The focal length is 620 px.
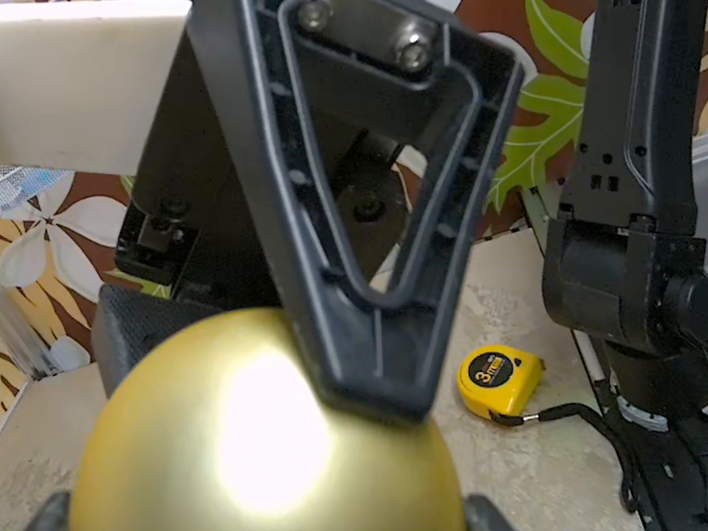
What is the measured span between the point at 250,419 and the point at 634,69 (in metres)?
0.356

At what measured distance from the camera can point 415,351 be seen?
82mm

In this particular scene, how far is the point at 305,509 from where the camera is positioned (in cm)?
7.4

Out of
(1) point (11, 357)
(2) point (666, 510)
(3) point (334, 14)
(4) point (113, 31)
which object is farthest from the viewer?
(1) point (11, 357)

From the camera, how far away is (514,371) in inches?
20.75

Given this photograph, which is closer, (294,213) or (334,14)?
(294,213)

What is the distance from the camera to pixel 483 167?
10.5cm

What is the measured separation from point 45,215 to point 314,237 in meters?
0.825

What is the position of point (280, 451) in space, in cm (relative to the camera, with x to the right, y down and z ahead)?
(-0.9, 2.0, 7.6)

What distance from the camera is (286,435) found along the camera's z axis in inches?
3.03

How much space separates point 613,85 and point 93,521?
37.2cm

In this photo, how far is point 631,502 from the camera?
443mm

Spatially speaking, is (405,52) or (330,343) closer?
(330,343)

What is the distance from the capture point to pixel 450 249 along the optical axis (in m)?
0.094

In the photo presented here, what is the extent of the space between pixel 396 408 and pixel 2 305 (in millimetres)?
946

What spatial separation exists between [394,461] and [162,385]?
3.0 cm

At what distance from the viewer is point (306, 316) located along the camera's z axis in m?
0.080

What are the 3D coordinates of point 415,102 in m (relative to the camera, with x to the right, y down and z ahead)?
(0.011, -0.030, 0.120)

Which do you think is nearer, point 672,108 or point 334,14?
point 334,14

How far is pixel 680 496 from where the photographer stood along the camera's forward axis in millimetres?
427

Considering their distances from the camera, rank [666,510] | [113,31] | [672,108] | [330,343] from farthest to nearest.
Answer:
[666,510] > [672,108] > [113,31] > [330,343]

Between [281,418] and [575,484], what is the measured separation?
43.5 cm

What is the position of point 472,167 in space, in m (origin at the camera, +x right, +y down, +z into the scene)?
(0.019, -0.015, 0.104)
